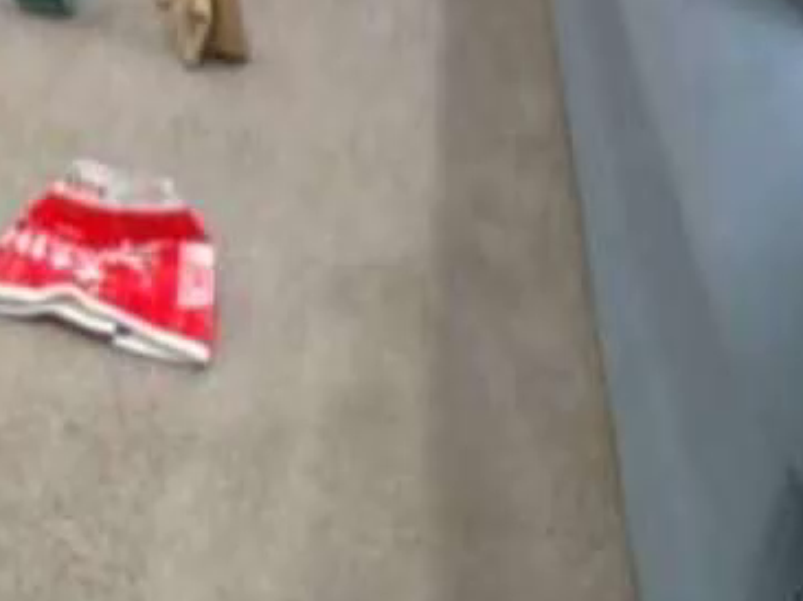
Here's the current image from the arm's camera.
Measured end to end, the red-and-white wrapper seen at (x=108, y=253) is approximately 15.0 cm.
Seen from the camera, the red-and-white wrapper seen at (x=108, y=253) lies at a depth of 75.0 cm.
